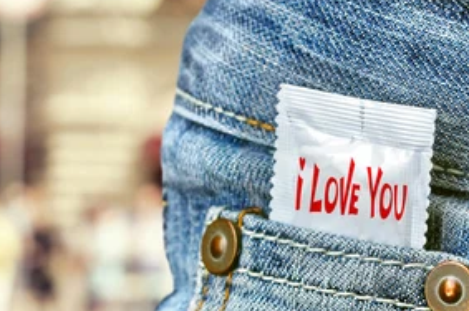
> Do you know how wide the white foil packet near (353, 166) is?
To grasp the white foil packet near (353, 166), the gripper must open about 2.0 in.
